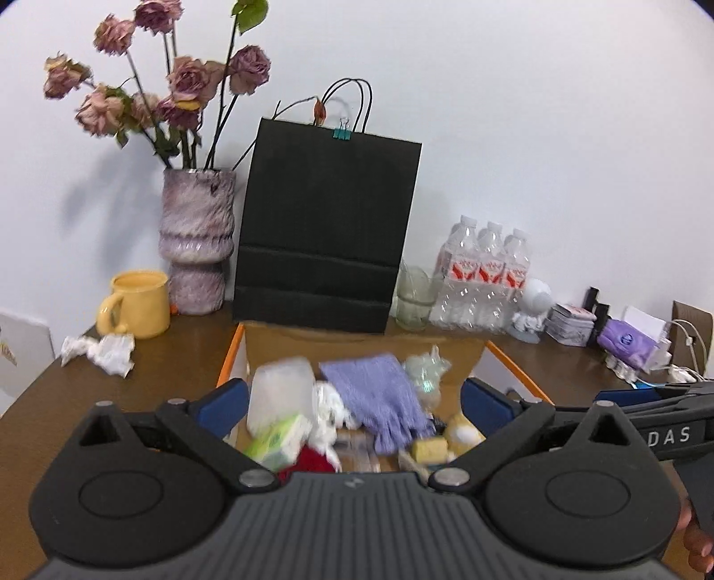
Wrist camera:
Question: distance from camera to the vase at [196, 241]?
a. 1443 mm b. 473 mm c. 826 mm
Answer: b

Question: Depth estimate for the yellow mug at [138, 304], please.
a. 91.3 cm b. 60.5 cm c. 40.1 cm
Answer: c

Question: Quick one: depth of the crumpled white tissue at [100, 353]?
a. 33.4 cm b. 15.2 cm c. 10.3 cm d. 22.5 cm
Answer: a

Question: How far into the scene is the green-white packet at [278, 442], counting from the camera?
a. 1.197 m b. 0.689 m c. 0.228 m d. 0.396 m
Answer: c

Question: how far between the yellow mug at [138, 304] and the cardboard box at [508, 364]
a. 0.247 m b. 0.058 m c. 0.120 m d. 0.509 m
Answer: d

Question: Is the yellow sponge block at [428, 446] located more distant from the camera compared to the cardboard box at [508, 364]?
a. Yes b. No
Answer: b

